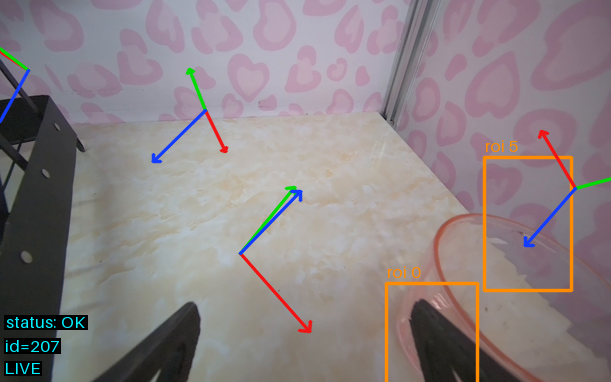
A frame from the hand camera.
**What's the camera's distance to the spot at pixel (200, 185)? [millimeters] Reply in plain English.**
About 271 mm from the camera.

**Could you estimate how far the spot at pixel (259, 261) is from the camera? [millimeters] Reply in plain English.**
Estimated at 205 mm.

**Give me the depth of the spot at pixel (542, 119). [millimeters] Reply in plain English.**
Its depth is about 236 mm.

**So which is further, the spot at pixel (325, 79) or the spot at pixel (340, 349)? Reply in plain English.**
The spot at pixel (325, 79), by depth.

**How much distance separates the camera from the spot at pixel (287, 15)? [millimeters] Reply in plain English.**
That's 346 mm.

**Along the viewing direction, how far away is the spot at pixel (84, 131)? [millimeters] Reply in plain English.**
344 mm, roughly.

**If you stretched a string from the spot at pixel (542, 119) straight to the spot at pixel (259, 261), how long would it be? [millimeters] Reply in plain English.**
That's roughly 337 mm.

